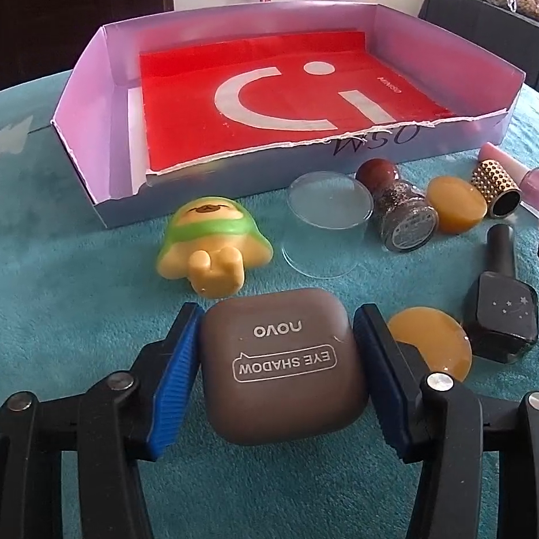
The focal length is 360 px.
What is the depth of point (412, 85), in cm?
31.7
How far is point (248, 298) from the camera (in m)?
0.111
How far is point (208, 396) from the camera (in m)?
0.092
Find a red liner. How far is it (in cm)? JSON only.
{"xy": [281, 96], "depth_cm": 28.8}
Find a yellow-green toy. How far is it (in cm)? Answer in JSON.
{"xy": [212, 243], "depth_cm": 13.1}
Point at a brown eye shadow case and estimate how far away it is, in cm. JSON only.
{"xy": [284, 373], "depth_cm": 9.3}
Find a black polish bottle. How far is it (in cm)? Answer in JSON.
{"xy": [503, 309], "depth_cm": 12.1}
